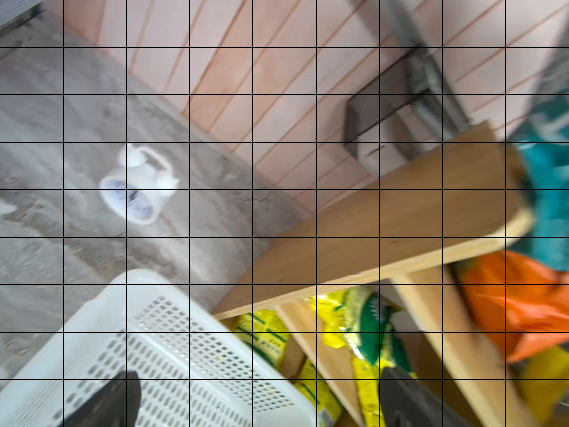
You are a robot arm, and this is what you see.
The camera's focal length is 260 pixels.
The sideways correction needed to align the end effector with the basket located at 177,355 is 0.121 m left.
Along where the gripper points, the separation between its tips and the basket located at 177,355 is 0.194 m.
